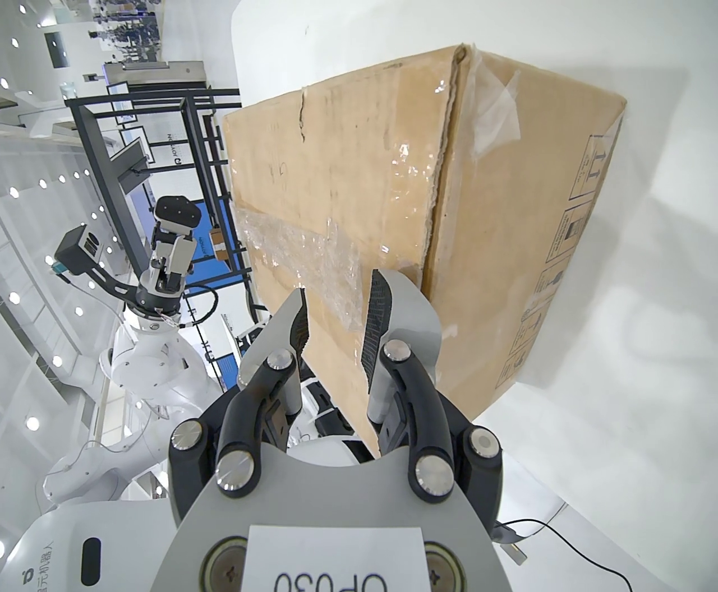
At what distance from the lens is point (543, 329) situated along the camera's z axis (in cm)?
21.8

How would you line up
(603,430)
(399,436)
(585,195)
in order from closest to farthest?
(399,436) → (585,195) → (603,430)

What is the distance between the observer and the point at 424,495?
0.176 ft

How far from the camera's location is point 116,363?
0.373 meters

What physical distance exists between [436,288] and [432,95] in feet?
0.216

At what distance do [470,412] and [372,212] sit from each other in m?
0.169

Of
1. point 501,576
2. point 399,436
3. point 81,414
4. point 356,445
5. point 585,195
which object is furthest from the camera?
point 81,414

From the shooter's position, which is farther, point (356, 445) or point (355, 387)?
point (356, 445)

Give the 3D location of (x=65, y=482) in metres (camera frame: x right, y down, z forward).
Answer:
(-0.511, 0.353, 0.447)

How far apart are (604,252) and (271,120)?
23.7 centimetres

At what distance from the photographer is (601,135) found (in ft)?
0.423

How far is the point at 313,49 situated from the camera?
36.5cm

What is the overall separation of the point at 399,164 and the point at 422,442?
0.090 m

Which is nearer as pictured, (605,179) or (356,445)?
(605,179)

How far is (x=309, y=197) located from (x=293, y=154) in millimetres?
29

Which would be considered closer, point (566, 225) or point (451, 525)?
point (451, 525)

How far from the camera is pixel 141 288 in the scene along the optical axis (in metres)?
0.360

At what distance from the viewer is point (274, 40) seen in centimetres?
44.7

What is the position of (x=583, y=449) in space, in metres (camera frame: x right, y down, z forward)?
(0.208, 0.139, 0.215)

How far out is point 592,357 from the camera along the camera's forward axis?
191 mm

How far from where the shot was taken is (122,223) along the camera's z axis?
99.9cm

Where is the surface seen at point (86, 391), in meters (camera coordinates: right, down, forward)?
(-4.485, 1.765, 4.462)

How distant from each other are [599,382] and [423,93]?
0.794 feet
